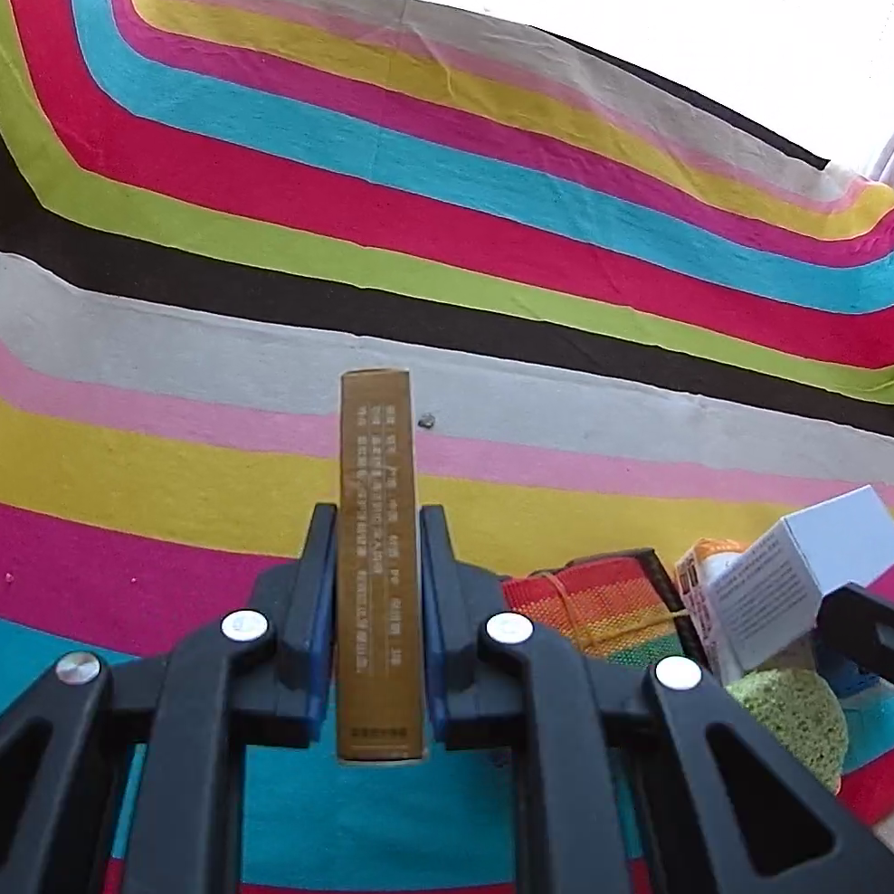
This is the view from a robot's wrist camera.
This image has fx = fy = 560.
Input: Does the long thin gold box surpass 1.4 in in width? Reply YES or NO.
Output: NO.
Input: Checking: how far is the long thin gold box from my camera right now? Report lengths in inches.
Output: Seen from the camera, the long thin gold box lies at a depth of 4.0 in.
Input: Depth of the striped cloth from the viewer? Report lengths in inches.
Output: The estimated depth of the striped cloth from the camera is 10.8 in.
